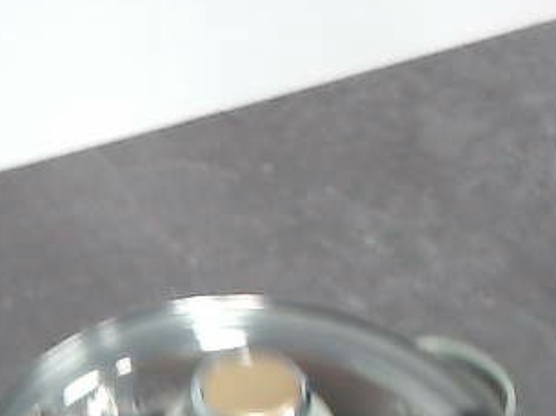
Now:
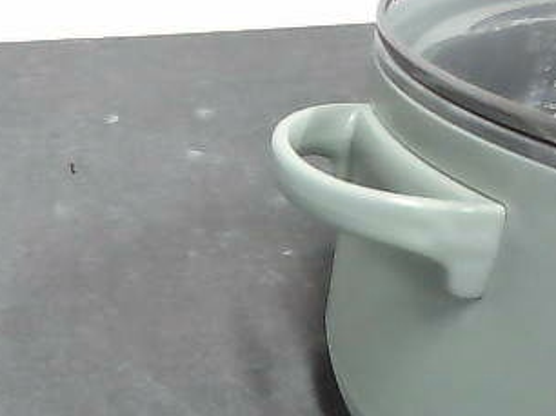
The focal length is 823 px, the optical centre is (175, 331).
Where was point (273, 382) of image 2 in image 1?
out of view
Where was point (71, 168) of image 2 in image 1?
out of view
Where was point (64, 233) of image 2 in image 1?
out of view
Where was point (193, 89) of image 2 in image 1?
out of view
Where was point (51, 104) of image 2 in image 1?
out of view
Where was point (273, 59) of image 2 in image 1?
out of view
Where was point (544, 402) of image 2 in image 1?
out of view
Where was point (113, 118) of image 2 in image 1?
out of view
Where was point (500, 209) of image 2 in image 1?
out of view
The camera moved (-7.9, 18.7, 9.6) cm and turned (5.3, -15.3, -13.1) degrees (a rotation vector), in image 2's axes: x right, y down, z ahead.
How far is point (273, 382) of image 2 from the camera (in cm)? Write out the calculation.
Match in image 1: out of view, so can't triangulate
Depth ≈ 33.0 cm
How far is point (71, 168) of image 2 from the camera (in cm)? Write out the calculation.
Match in image 1: out of view, so can't triangulate
Depth ≈ 50.9 cm
